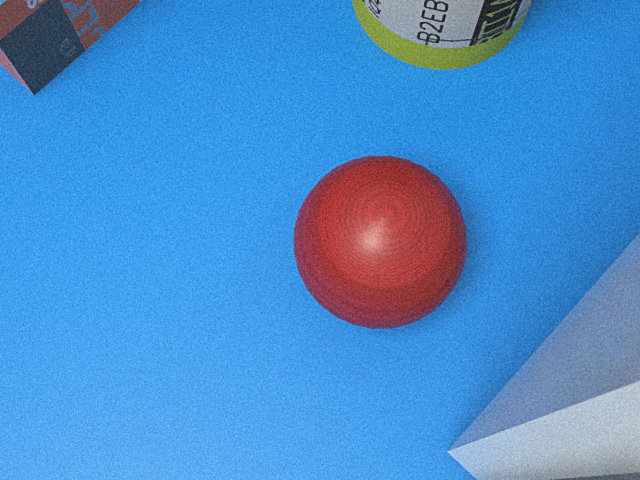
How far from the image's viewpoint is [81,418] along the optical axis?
25.9cm

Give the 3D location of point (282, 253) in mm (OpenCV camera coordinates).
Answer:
(-12, 4, 274)

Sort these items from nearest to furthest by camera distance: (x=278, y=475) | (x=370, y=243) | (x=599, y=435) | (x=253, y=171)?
(x=599, y=435) < (x=370, y=243) < (x=278, y=475) < (x=253, y=171)

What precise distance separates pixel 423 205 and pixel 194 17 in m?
0.123

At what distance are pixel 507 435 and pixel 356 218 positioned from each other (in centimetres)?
7.3

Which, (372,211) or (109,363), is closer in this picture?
(372,211)

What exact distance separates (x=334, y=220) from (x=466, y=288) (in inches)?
2.52

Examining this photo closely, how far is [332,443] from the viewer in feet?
0.842

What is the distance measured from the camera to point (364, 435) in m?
0.257

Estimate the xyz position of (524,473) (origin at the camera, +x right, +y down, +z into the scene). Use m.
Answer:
(0.046, 0.053, 0.193)

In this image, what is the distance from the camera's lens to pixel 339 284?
230 mm

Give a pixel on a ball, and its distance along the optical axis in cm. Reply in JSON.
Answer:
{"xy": [380, 242], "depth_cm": 22.3}

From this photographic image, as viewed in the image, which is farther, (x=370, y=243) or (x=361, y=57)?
(x=361, y=57)

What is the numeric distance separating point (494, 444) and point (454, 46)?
13.9 centimetres

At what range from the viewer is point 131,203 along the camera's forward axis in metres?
0.279

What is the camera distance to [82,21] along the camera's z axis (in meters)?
0.281

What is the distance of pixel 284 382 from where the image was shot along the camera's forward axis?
26.2cm

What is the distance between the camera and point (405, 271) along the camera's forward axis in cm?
22.5
